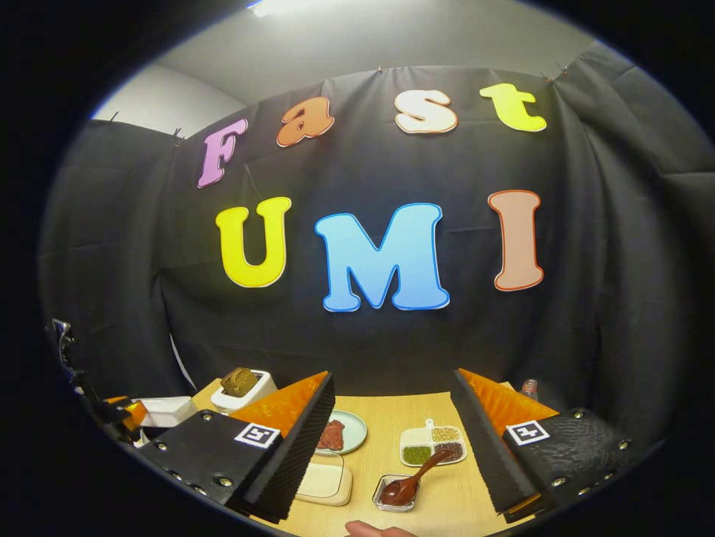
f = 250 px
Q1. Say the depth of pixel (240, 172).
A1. 696 mm

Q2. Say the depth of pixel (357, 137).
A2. 607 mm

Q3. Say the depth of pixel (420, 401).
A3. 581 mm

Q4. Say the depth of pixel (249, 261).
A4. 703 mm

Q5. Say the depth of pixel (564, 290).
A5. 474 mm

